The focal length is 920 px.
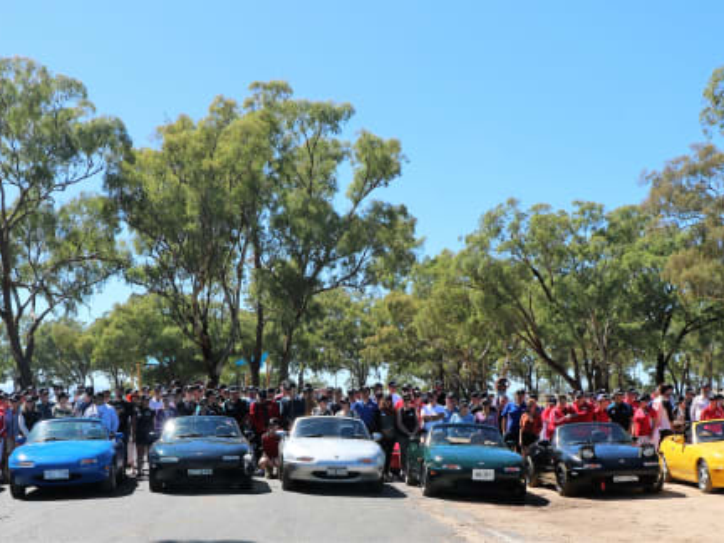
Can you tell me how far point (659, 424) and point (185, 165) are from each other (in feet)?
79.2

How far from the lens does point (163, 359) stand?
69.3 meters

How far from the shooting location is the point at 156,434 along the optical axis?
17.2 meters

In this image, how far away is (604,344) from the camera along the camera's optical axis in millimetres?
47356

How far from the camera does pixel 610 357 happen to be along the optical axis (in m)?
52.2

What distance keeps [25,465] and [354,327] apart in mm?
58205

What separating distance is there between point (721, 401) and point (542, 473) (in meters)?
4.31

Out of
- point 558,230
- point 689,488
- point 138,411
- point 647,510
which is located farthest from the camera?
point 558,230

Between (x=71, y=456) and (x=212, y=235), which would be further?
(x=212, y=235)

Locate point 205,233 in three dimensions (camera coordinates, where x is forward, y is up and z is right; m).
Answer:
(37.74, 1.55, -6.45)

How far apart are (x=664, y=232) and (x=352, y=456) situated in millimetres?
34192

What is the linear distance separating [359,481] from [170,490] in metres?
3.43

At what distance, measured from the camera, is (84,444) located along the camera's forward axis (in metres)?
15.6

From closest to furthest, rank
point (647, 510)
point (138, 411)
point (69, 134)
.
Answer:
1. point (647, 510)
2. point (138, 411)
3. point (69, 134)

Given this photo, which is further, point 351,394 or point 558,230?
point 558,230

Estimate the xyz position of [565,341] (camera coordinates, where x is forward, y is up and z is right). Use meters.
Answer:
(51.73, -3.86, 11.29)

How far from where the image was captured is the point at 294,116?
3957 centimetres

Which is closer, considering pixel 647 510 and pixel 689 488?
pixel 647 510

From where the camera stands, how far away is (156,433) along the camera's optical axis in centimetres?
1766

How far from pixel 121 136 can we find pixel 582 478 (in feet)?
85.8

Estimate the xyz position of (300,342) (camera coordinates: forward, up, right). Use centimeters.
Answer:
(6731, -521, -448)

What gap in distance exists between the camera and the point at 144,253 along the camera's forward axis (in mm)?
39585

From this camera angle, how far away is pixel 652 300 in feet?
157
